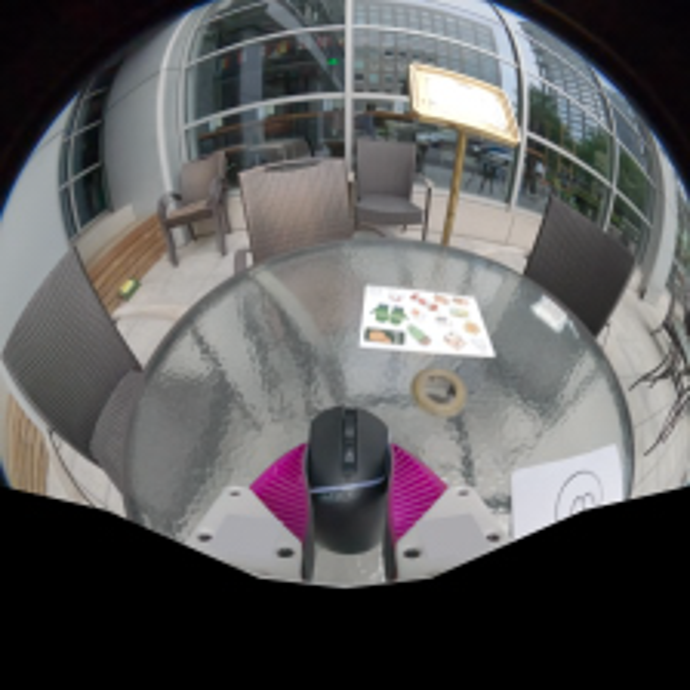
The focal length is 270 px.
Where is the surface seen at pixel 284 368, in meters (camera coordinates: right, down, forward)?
(-0.084, 0.033, 0.368)

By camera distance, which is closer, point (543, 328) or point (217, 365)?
point (217, 365)

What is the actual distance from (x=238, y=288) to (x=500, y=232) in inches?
117.09

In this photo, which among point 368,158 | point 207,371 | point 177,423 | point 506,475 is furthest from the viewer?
point 368,158

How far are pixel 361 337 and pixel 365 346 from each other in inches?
0.76

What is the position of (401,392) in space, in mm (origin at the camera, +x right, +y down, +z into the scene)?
(72, 63, 339)

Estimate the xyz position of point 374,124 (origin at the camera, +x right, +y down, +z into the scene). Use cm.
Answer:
(27.6, -211.4, 193.2)

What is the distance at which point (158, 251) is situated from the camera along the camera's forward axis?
2.282m

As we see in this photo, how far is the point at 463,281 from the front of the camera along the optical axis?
52.1cm

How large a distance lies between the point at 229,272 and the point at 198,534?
7.313 feet

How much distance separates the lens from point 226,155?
2.264 metres

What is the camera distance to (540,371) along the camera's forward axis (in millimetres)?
355

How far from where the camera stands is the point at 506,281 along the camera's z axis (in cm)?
53.3

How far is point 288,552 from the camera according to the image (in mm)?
67

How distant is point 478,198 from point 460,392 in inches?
109.84

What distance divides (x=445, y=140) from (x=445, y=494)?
2.967 metres

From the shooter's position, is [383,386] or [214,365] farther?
[214,365]

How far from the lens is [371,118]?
1882 mm

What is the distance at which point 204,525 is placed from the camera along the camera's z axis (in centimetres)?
6.9

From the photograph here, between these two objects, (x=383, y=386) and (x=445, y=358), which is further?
(x=445, y=358)

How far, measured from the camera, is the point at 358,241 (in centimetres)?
63.4

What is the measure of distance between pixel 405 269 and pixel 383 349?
0.236m

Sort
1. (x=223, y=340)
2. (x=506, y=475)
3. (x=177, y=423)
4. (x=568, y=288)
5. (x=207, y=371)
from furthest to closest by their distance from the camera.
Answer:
1. (x=568, y=288)
2. (x=223, y=340)
3. (x=207, y=371)
4. (x=177, y=423)
5. (x=506, y=475)
